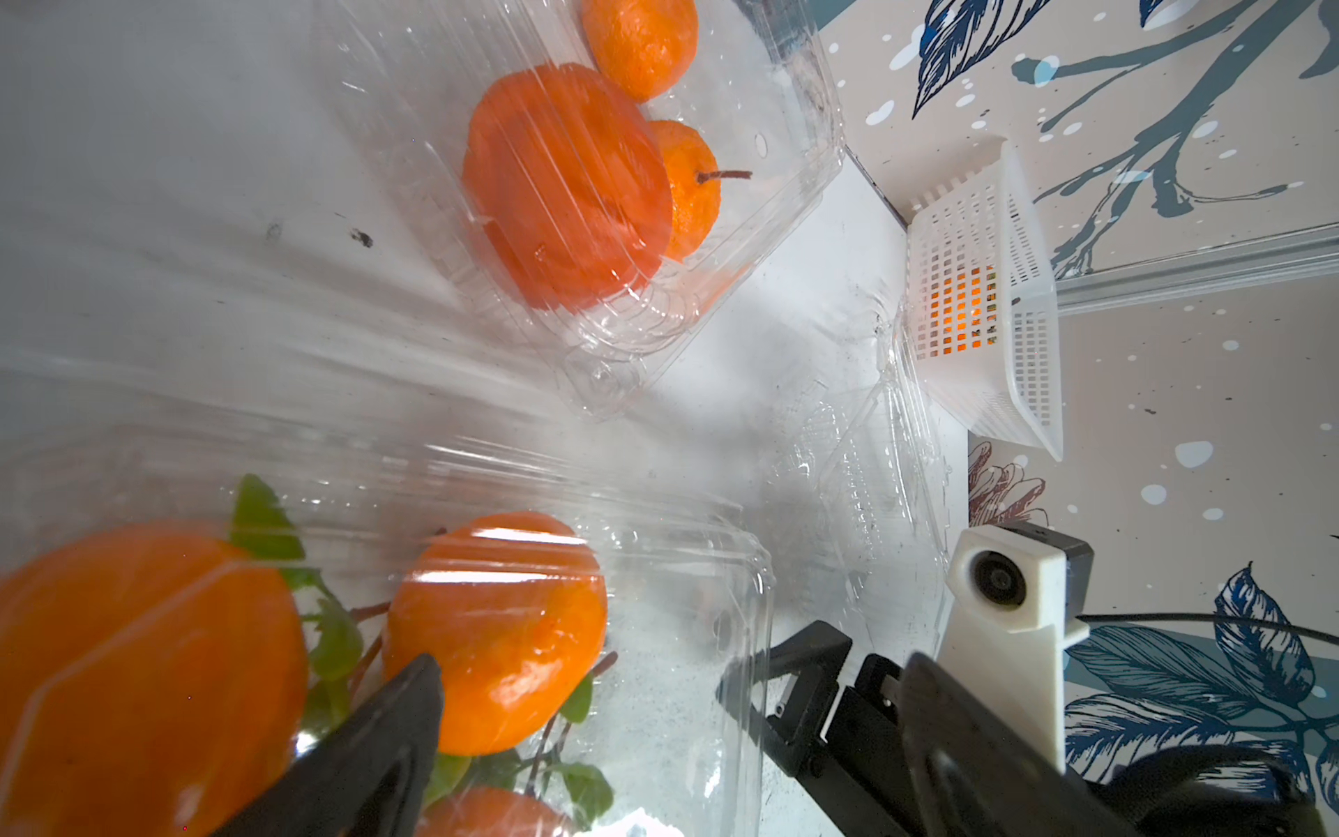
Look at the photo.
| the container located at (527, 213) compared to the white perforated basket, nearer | The container. |
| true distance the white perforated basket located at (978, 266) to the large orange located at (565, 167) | 0.478 meters. |
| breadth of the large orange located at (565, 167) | 0.065 meters. |
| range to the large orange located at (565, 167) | 0.146 meters. |
